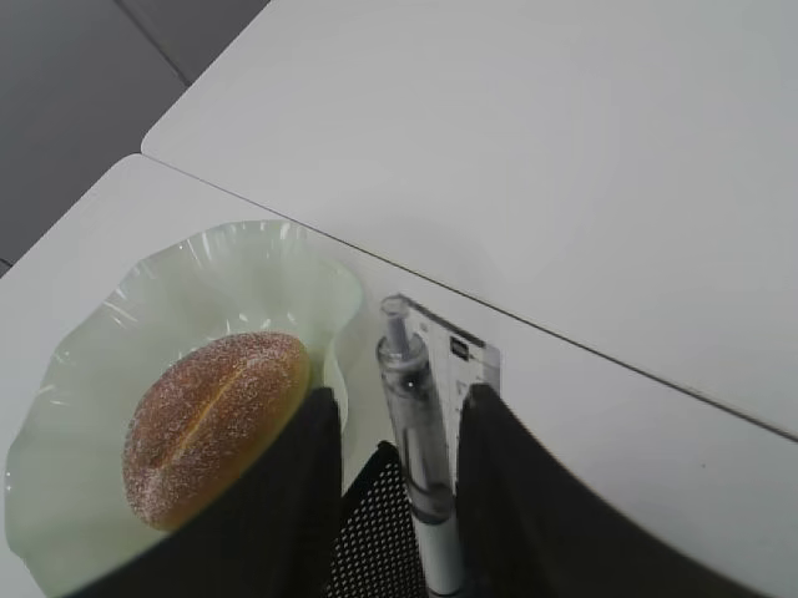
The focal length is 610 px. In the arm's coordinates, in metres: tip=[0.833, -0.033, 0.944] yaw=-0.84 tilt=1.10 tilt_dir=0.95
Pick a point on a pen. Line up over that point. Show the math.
Pen: at (418, 442)
Spot straight below the gripper: (395, 403)
Error right in the image: about 0.005 m
Error up in the image: about -0.009 m
Image right, in the arm's axes = (cos(yaw), sin(yaw)) = (cos(-0.84), sin(-0.84)) = (0.667, -0.745)
Image up, in the arm's axes = (-sin(yaw), cos(yaw)) = (0.745, 0.667)
Move = error right * image right + error up * image up = 0.005 * (0.667, -0.745) + (-0.009) * (0.745, 0.667) = (-0.003, -0.010) m
New position = tip + move = (0.833, -0.033) + (-0.003, -0.010) = (0.830, -0.043) m
Length of the move = sqrt((-0.003)^2 + (-0.010)^2) = 0.010 m
Lined up already (within 0.02 m)? 0.010 < 0.02, so yes
